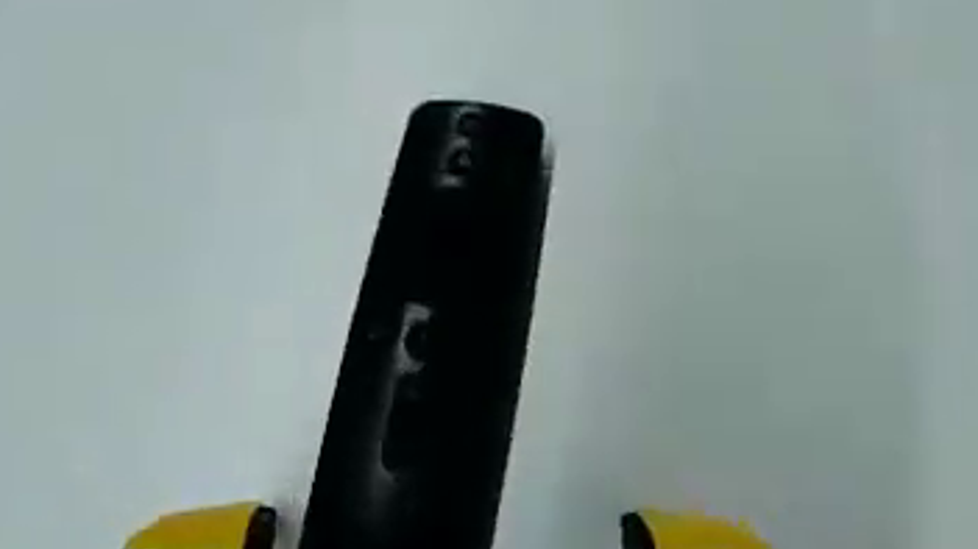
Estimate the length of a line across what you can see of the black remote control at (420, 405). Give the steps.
Real size ≈ 4.5 cm
Endpoints: (335, 389), (512, 424)
Apparent size = √((512 - 335)² + (424 - 389)²) = 180 px
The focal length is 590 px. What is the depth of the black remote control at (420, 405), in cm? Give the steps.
Distance = focal length · real size / apparent size = 590 · 4.5 / 180 = 14.8 cm
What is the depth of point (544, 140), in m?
0.181
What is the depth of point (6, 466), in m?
0.135
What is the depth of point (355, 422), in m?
0.136
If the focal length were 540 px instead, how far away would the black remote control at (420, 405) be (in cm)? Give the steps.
Distance = focal length · real size / apparent size = 540 · 4.5 / 180 = 13.5 cm
